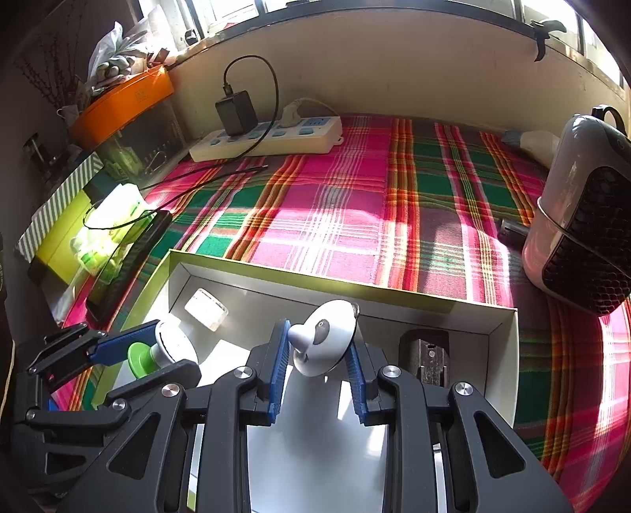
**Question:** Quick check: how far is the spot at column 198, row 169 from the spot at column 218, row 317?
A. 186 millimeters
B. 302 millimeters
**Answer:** B

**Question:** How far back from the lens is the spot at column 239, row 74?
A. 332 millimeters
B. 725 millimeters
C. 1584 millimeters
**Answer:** A

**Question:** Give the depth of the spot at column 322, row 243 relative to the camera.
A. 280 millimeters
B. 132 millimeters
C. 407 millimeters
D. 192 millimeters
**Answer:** D

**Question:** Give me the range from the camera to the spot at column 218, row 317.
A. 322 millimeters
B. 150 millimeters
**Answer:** B

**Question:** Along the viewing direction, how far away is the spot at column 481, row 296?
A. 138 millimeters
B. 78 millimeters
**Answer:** A

